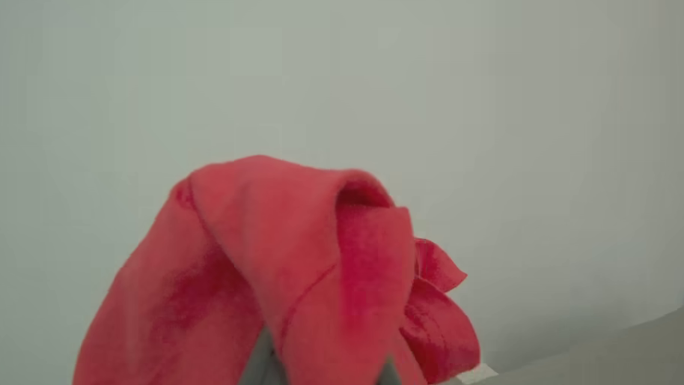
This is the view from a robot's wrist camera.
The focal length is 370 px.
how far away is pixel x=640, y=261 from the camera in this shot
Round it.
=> ~78 centimeters
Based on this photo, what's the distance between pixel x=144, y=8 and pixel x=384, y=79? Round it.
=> ~31 centimeters
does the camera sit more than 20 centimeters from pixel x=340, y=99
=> Yes
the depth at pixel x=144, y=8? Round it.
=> ~42 centimeters
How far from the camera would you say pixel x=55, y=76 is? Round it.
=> ~40 centimeters
